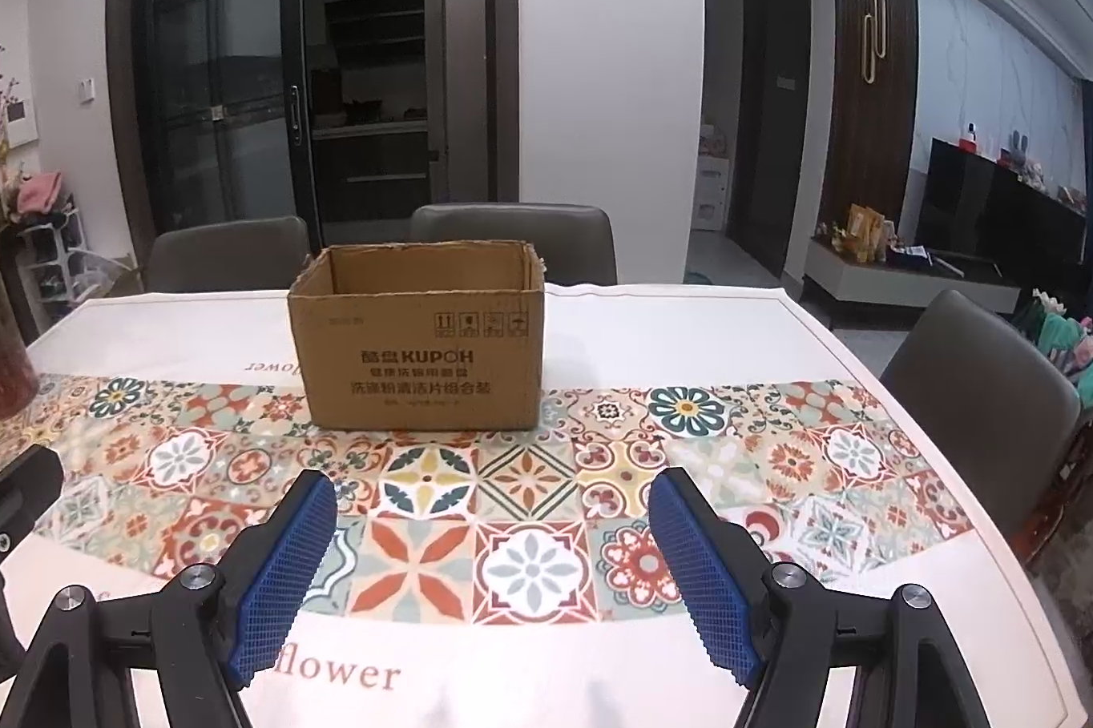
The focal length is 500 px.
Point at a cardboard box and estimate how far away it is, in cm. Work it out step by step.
Pixel: (410, 337)
Edge pixels: (293, 335), (542, 335)
Size in the image = 542 - 293 = 249 px
Physical size ~ 22.8 cm
Distance from the camera = focal length * physical size / size in the image = 500 * 22.8 / 249 = 45.8 cm
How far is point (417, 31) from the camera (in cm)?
303.2
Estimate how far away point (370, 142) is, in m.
3.299
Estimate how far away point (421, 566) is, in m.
0.350
